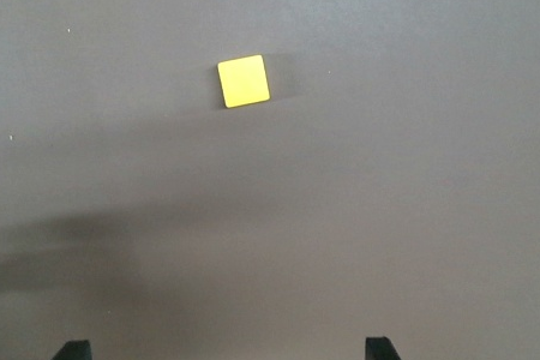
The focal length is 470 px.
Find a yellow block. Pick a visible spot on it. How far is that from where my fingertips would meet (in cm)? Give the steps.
Where the fingertips would meet: pixel (229, 346), depth ≈ 16.4 cm
Yellow block: pixel (241, 76), depth ≈ 51.6 cm
Ahead = object depth − fingertip depth = 51.6 − 16.4 = 35.2 cm
Right of the fingertips ≈ -0.9 cm
Down from the fingertips ≈ -17.2 cm
Distance = √(ahead² + right² + down²) = √(35.2² + (-0.9)² + (-17.2)²) = 39.2 cm
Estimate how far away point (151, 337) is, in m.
0.653
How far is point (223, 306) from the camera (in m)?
0.638
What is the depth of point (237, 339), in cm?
65.1
